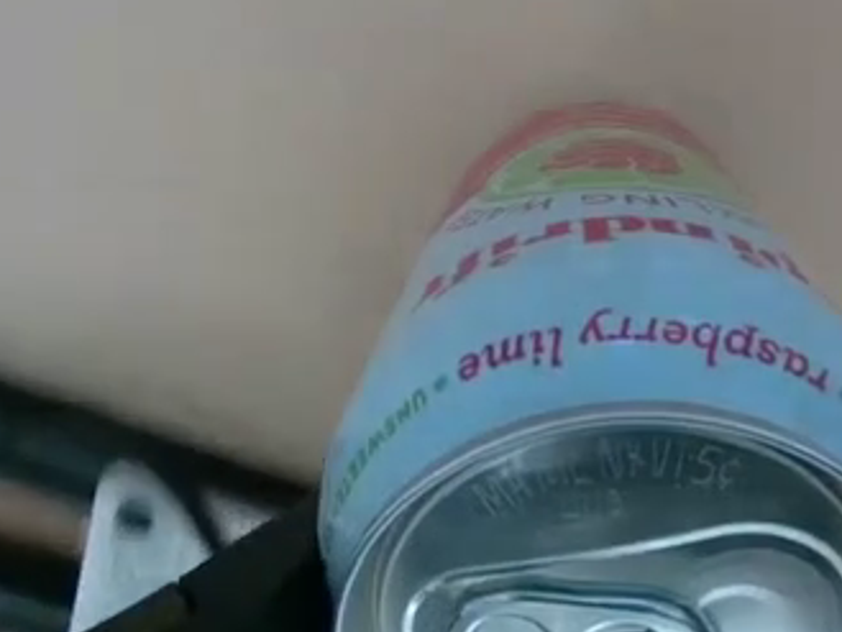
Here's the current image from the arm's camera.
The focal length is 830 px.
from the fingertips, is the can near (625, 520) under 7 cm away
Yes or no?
Yes.
